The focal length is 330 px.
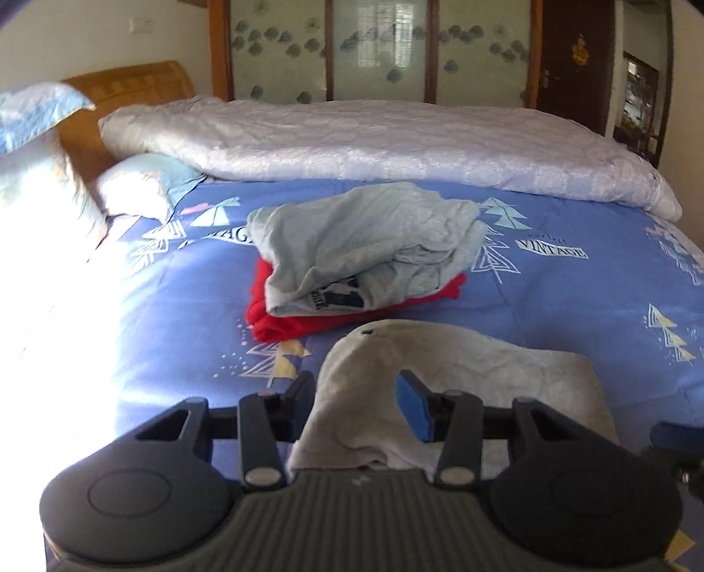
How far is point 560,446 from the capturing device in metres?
0.062

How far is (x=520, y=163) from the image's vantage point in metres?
0.689

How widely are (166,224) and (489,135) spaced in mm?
898

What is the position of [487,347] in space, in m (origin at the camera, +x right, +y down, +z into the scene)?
(0.099, 0.034, 0.245)

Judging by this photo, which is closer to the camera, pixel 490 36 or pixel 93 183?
pixel 93 183

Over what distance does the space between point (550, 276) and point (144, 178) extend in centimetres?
85.7

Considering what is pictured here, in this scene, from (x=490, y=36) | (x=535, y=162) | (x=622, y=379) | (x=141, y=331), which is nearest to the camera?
(x=622, y=379)

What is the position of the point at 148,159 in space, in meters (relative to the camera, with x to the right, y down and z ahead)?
(-0.567, -0.382, 0.678)

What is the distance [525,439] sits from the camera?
0.072m

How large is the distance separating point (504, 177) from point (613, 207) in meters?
0.381

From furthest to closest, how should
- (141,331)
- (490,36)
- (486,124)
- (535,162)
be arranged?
1. (490,36)
2. (486,124)
3. (535,162)
4. (141,331)

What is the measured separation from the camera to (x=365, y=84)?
1677 millimetres

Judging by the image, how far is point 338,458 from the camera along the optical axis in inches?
7.24

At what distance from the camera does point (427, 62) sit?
5.099 feet

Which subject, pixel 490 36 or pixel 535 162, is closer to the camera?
pixel 535 162

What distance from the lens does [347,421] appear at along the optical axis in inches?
7.68

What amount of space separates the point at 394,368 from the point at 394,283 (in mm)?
145

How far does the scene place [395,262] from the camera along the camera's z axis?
35.4cm

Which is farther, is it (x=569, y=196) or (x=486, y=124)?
(x=486, y=124)

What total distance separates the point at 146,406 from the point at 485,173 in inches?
30.90

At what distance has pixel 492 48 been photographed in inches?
56.68

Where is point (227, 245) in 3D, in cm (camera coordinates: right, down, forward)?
(-22.1, -9.5, 50.6)

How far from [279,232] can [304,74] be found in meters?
1.831
